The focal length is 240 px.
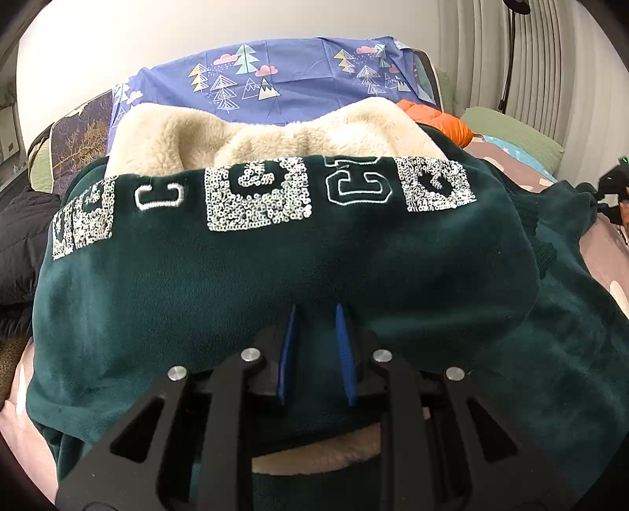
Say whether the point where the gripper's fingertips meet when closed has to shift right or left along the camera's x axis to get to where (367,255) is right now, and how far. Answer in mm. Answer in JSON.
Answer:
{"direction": "right", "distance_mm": 27}

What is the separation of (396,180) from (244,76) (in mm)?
903

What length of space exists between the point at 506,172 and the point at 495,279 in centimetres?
59.2

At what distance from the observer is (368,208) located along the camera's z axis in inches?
5.02

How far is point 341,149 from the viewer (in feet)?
0.55

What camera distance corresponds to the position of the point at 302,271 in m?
0.11

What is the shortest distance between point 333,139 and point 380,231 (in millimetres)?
89

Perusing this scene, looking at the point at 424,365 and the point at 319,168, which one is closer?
the point at 424,365

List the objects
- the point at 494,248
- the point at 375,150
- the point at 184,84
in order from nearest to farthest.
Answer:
1. the point at 494,248
2. the point at 375,150
3. the point at 184,84

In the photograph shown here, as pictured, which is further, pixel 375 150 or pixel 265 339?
pixel 375 150

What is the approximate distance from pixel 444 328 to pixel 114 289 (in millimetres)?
172

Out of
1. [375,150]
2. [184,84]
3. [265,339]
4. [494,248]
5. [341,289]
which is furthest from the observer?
[184,84]

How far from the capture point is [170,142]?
0.414ft

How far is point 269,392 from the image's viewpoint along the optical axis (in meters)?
0.06

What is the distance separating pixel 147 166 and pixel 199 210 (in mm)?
53

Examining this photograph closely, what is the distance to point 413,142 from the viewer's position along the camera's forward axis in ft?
0.55

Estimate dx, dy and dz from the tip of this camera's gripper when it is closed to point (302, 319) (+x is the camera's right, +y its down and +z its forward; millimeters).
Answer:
(-5, -5, -28)

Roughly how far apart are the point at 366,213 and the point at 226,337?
9.2cm

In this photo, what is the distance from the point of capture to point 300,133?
0.16m

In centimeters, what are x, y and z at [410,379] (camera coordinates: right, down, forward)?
(2.9, 4.0, 6.3)

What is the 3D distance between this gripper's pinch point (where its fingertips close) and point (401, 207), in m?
0.08

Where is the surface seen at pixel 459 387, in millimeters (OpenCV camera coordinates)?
(45, 43, 57)

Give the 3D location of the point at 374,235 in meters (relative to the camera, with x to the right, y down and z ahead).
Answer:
(0.031, -0.008, 0.124)

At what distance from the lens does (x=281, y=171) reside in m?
0.13

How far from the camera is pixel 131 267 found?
0.09m

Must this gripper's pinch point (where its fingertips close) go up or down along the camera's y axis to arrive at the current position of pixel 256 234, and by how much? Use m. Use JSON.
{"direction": "up", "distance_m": 0.042}

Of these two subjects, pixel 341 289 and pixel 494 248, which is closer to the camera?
pixel 341 289
